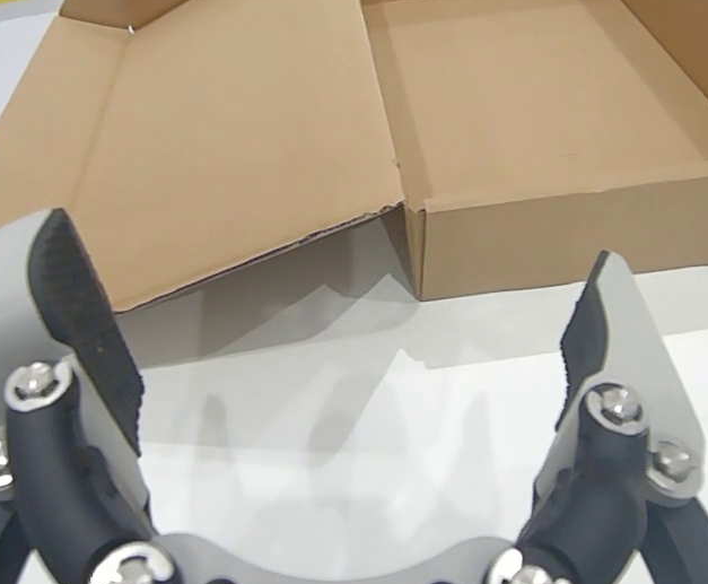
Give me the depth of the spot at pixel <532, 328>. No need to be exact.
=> ~258 mm
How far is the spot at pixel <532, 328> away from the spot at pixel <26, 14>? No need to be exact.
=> ~1770 mm
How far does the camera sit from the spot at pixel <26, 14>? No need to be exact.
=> ~1410 mm
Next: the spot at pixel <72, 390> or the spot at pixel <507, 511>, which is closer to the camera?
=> the spot at pixel <72, 390>
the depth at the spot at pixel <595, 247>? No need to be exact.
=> ~246 mm
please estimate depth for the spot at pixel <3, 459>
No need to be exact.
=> ~82 mm
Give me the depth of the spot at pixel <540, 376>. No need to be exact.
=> ~246 mm
